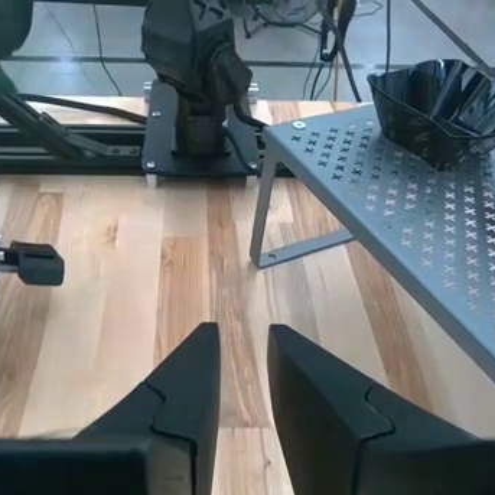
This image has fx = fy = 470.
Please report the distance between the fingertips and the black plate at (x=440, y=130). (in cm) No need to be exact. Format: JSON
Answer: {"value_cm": 24}
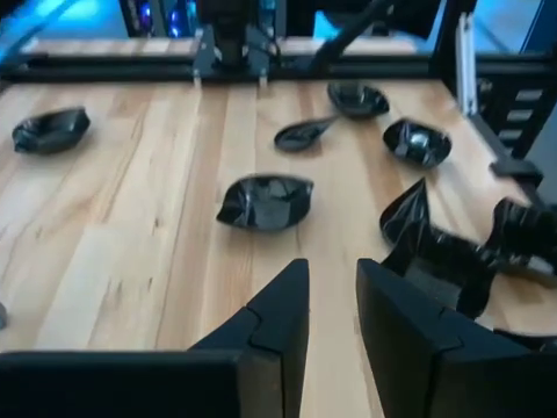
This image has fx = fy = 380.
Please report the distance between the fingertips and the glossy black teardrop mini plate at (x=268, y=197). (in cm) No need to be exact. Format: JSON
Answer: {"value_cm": 28}
